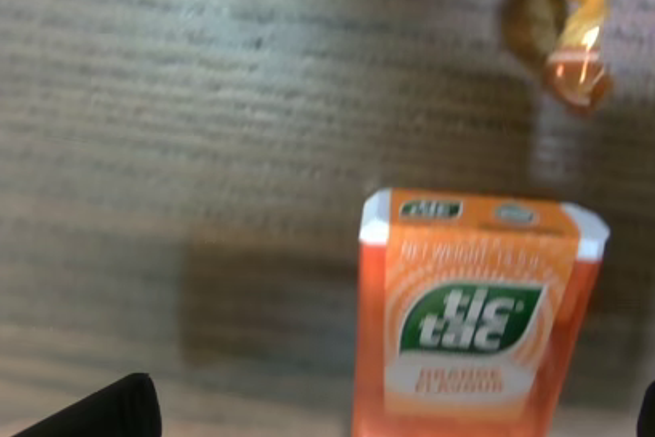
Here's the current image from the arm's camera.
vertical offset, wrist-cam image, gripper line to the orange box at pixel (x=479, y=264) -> I'd say 3 cm up.
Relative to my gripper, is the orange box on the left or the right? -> Looks like right.
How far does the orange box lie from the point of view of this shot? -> That's 8 cm.
